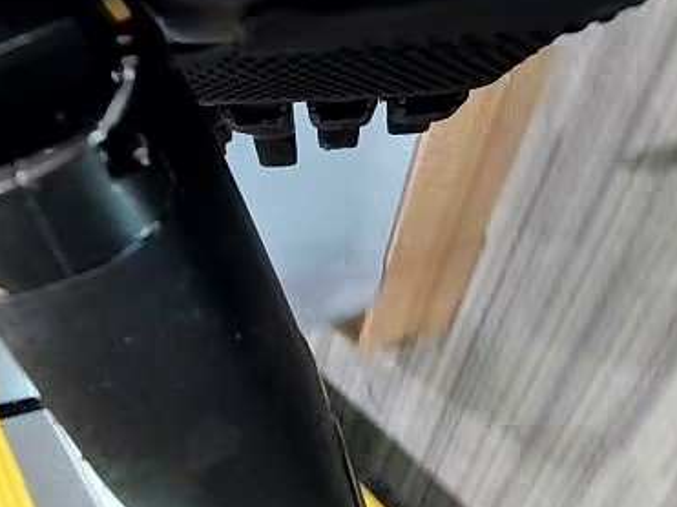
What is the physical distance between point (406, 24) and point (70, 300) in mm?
53

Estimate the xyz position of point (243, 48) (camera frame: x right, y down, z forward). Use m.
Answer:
(-0.012, -0.026, 0.072)

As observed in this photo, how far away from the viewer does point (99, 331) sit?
0.069 m

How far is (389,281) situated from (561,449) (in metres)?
0.311

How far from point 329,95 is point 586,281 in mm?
665

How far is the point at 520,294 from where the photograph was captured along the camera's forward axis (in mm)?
745

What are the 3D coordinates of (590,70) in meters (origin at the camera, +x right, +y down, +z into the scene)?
(0.281, -0.206, 0.674)

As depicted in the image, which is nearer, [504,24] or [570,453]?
[504,24]

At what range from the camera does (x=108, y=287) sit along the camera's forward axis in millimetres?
66

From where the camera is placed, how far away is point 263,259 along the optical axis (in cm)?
8.1

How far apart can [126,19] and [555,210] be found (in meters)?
0.707

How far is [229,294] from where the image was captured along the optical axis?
7.3 cm

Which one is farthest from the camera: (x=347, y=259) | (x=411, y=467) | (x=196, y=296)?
(x=411, y=467)

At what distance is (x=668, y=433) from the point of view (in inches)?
24.75

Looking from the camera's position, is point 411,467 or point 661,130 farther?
point 411,467

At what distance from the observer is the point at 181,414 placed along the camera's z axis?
0.248ft

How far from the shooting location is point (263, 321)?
0.079 metres

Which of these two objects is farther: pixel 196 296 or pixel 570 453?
pixel 570 453

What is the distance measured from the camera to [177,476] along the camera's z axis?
80mm

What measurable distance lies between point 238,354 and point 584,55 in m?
0.709

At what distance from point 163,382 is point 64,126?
0.035m

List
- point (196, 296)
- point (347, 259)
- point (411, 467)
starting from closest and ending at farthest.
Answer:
point (196, 296) → point (347, 259) → point (411, 467)

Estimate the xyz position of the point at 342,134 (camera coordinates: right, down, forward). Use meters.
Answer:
(0.001, -0.032, 0.151)
